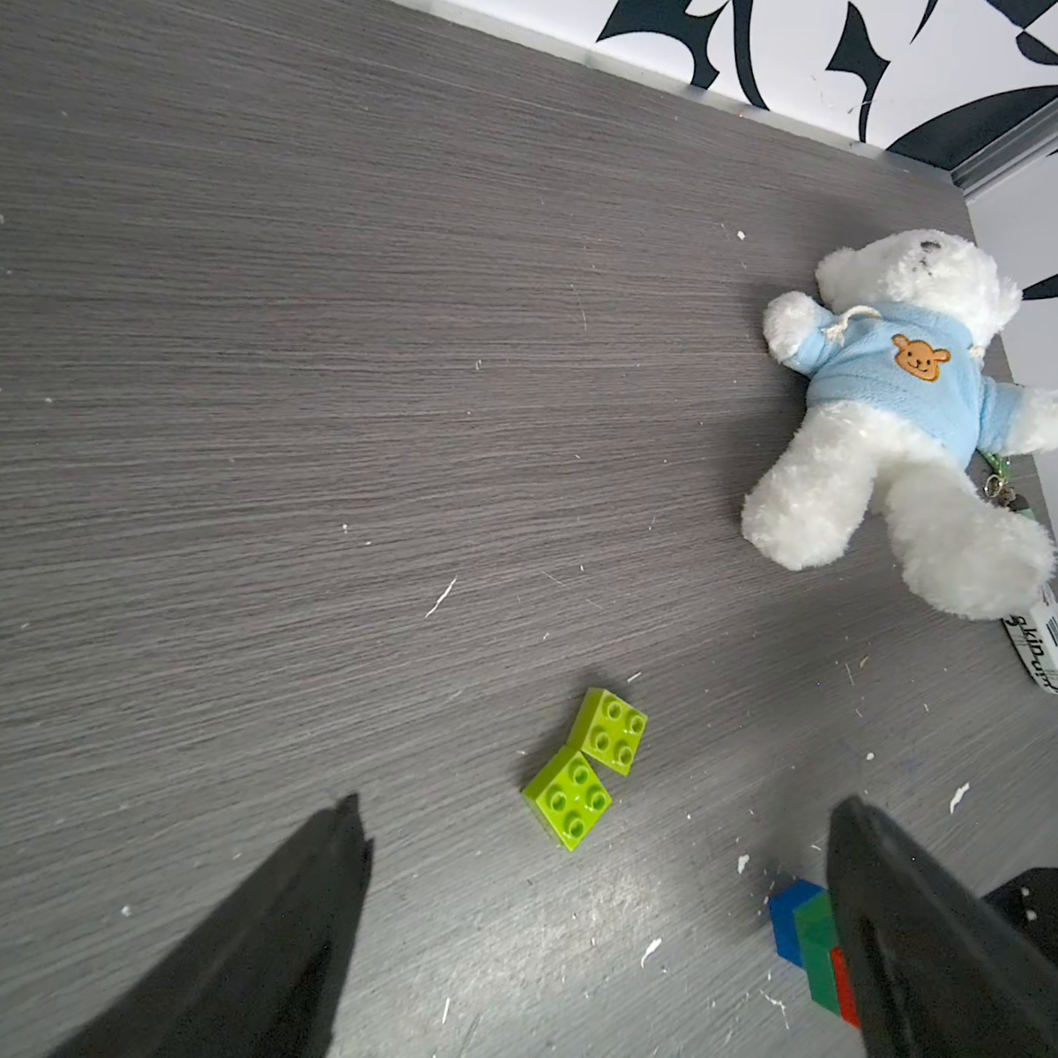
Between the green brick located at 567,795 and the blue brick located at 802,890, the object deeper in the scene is the blue brick.
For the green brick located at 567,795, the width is 4 cm.
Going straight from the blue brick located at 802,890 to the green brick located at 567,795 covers 18 cm.
